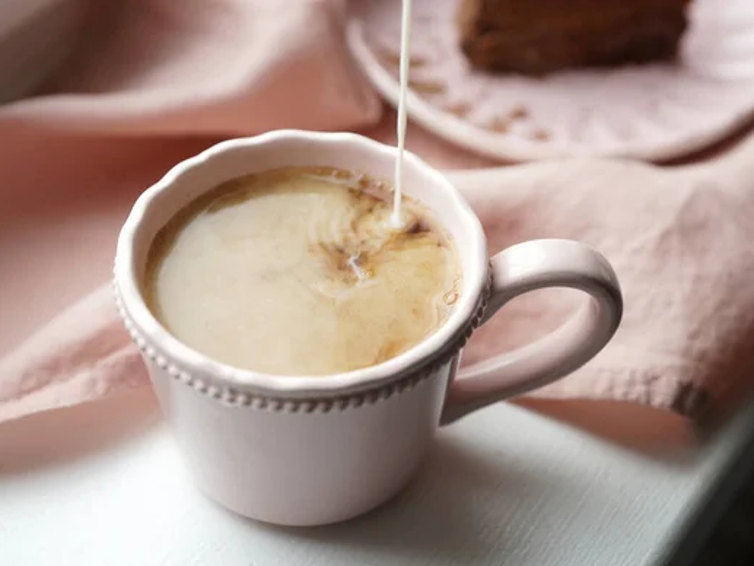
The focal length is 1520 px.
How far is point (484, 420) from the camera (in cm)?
42.3
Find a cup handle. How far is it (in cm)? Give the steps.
Location: (553, 344)
Edges: (445, 423), (597, 253)
Size in pixels = √((597 - 445)² + (423 - 253)²) = 228 px
True size ≈ 5.7 cm
Depth = focal length × true size / size in pixels = 1520 × 5.7 / 228 = 38.0 cm
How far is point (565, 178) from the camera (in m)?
0.467
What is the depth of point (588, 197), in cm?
46.3
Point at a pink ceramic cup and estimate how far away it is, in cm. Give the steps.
Location: (360, 406)
Edges: (155, 388), (619, 292)
Size in pixels = √((619 - 155)² + (388 - 292)²) = 474 px
True size ≈ 11.4 cm
Depth = focal length × true size / size in pixels = 1520 × 11.4 / 474 = 36.6 cm
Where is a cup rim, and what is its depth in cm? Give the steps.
Location: (301, 384)
Edges: (117, 296), (487, 276)
Size in pixels = √((487 - 117)² + (296 - 276)²) = 371 px
True size ≈ 8.5 cm
Depth = focal length × true size / size in pixels = 1520 × 8.5 / 371 = 34.8 cm
